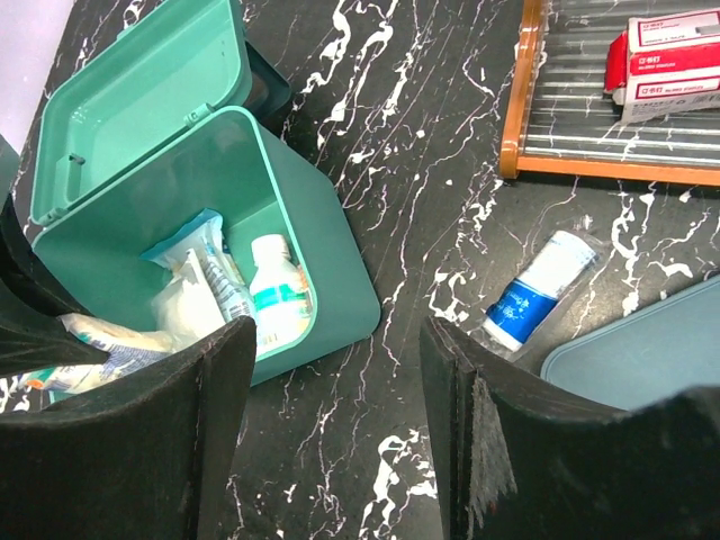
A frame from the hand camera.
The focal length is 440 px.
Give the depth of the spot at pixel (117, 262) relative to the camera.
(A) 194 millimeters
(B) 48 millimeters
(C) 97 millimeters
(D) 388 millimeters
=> D
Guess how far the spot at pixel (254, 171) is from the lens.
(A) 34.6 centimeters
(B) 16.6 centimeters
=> A
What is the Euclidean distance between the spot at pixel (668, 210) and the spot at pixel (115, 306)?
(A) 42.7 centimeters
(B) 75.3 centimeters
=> A
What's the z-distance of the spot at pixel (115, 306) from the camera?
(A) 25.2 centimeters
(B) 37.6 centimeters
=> B
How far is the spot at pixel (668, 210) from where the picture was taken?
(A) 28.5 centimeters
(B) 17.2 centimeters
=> A
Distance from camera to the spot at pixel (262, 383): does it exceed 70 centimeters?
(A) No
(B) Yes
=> A
